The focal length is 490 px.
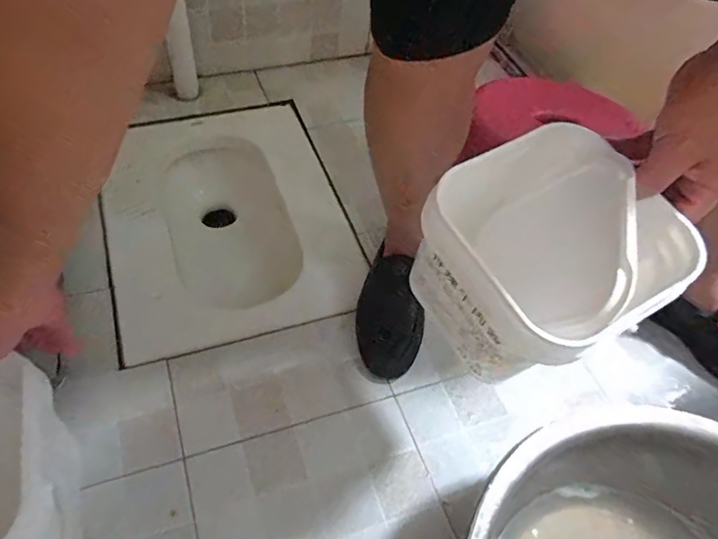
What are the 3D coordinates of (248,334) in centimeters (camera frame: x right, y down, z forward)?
(-17.1, 10.1, 73.8)

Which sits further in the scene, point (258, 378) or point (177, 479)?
point (258, 378)

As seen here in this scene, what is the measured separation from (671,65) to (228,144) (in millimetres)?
776

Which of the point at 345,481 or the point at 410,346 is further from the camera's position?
the point at 410,346

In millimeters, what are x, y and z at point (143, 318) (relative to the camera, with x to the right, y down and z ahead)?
(-333, 75, 726)

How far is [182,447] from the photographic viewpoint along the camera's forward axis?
619 mm

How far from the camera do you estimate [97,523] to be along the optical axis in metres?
0.539

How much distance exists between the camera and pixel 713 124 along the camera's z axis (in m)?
0.388

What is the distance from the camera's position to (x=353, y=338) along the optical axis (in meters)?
0.742

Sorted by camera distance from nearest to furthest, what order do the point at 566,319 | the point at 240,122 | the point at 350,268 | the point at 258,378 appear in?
1. the point at 566,319
2. the point at 258,378
3. the point at 350,268
4. the point at 240,122

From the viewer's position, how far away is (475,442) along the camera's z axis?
68.6cm

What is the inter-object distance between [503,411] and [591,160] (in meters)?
0.402

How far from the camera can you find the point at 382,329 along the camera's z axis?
73.7 centimetres

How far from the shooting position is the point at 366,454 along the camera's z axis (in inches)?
25.84

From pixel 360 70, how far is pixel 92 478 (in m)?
0.911

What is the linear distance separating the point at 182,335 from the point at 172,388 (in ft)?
0.285

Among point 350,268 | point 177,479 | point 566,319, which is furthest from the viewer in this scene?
point 350,268

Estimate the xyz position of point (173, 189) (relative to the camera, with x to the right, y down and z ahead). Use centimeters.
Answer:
(-38.4, -16.4, 98.1)

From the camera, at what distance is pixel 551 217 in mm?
455

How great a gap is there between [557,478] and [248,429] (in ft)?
1.314

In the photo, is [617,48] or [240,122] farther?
[240,122]

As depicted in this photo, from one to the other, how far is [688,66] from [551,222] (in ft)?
0.496

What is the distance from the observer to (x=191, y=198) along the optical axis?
999mm
